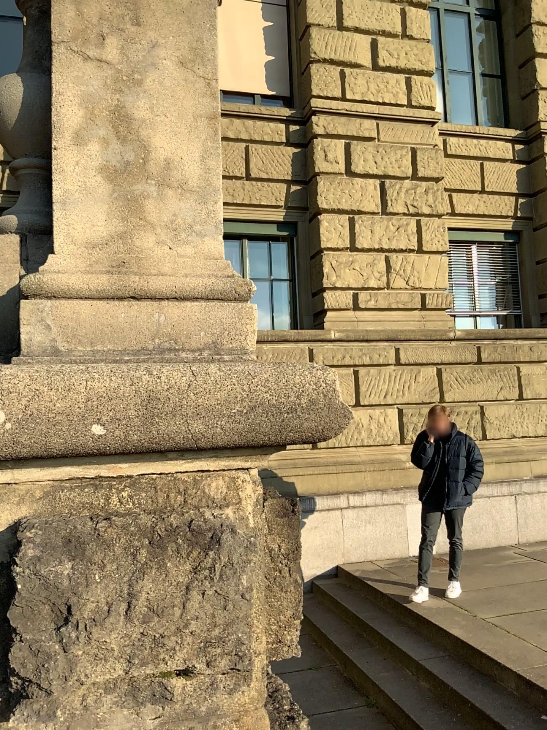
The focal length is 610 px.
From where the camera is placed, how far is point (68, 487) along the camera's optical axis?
1.05 m

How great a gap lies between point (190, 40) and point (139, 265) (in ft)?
1.59

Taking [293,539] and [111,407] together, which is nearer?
[111,407]

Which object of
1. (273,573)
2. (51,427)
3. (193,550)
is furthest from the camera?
(273,573)

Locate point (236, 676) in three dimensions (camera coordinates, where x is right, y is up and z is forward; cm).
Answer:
(-6, -55, 104)

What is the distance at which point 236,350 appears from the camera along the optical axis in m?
1.14

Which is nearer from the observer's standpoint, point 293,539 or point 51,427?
point 51,427

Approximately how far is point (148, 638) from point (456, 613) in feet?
15.1

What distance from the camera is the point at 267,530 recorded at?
115 cm

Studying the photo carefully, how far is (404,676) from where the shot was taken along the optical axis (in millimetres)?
4543

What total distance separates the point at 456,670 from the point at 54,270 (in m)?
4.25

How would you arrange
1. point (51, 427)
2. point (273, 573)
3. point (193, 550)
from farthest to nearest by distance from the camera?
1. point (273, 573)
2. point (193, 550)
3. point (51, 427)

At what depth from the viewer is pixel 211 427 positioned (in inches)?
39.0

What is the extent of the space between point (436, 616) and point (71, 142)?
4836mm

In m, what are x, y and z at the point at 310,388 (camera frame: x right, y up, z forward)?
(0.06, -0.05, 1.01)

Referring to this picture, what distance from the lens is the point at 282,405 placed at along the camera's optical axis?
1.00 metres

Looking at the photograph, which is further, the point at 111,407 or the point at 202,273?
the point at 202,273

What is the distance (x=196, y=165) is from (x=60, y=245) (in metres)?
0.31

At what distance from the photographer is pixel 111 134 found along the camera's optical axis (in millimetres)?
1172

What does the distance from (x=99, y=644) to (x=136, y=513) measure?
205mm

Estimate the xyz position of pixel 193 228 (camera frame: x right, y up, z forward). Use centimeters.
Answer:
(-15, 25, 120)

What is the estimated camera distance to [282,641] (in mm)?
1168

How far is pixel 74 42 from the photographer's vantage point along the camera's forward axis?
46.1 inches
